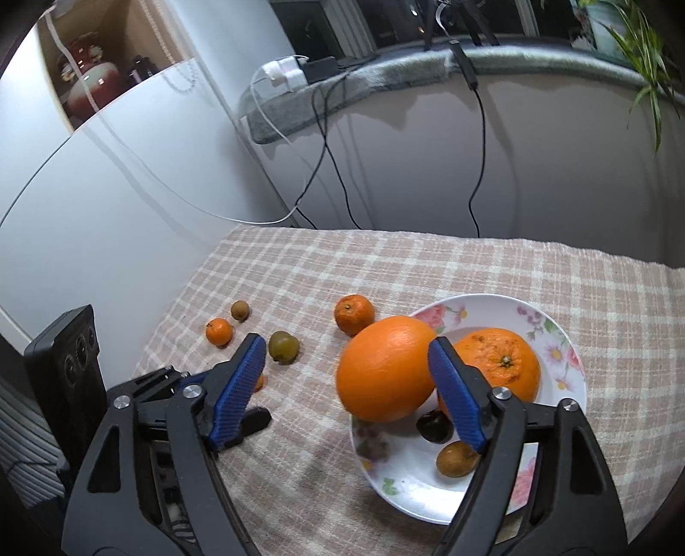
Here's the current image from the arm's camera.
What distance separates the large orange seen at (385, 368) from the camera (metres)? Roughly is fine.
0.14m
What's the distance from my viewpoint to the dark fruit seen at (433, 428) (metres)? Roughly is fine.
0.15m
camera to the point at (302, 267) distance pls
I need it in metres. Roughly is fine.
0.35m
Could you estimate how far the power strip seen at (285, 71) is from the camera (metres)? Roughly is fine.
0.36m
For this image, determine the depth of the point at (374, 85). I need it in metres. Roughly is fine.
0.30m
